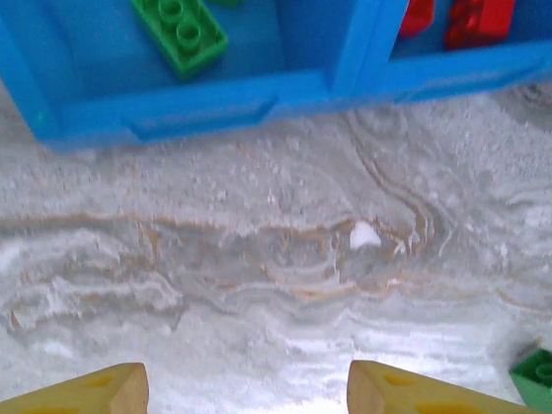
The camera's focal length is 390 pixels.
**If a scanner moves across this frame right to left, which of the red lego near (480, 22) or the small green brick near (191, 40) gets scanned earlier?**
The red lego.

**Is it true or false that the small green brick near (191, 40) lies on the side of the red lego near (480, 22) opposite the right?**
True.

